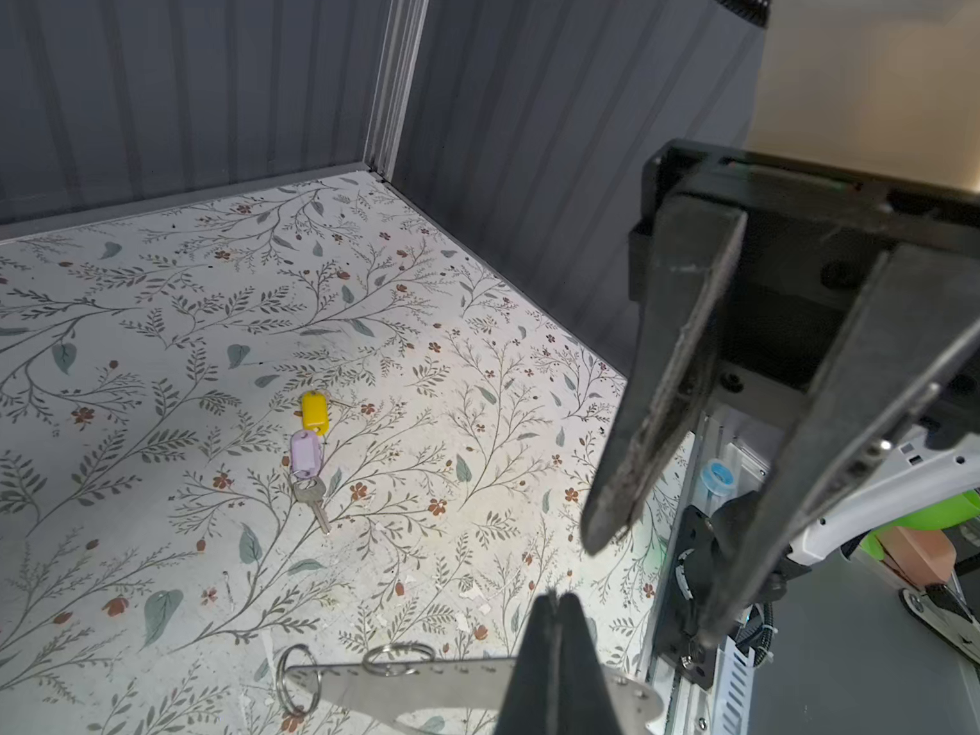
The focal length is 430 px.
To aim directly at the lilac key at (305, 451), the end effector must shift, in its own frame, down.
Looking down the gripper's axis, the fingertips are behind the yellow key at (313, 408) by 0.308 m.
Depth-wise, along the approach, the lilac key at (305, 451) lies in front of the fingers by 0.267 m.
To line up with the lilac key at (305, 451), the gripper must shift left.
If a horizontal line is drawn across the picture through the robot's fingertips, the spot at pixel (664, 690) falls below it.
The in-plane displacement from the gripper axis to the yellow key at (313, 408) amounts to 0.240 m left and 0.139 m down.
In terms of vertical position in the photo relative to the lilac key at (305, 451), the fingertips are further down.
